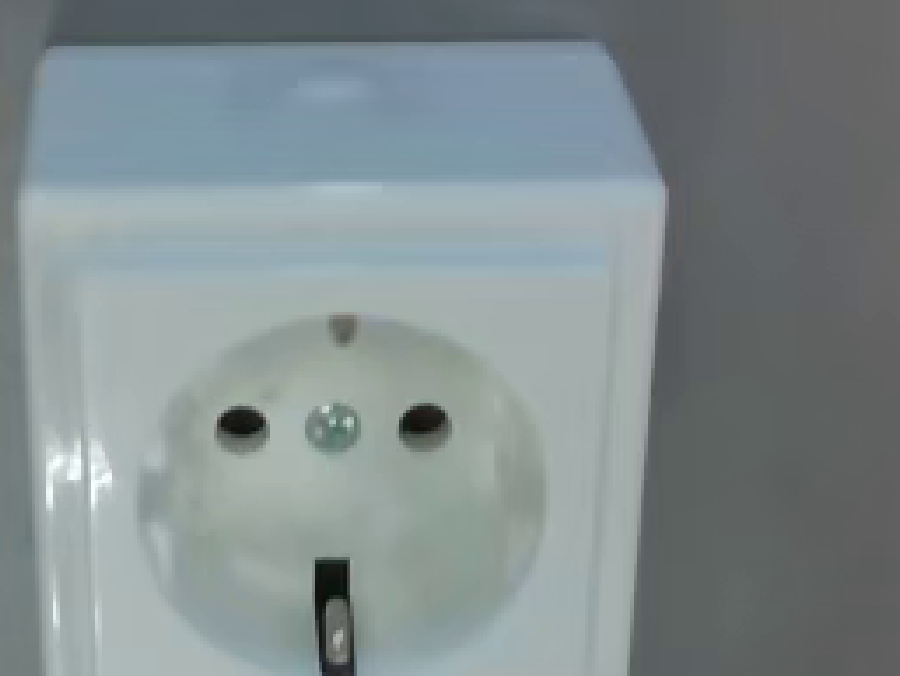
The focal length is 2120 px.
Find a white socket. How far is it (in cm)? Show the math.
Location: (344, 285)
Edge pixels: (32, 396), (644, 386)
Size in pixels = sqrt((644 - 32)^2 + (396 - 386)^2) = 612 px
Real size: about 5.8 cm
Depth = focal length * real size / size in pixels = 2120 * 5.8 / 612 = 20.1 cm
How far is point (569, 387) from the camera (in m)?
0.203
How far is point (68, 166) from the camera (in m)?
0.200
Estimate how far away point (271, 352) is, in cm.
21.2
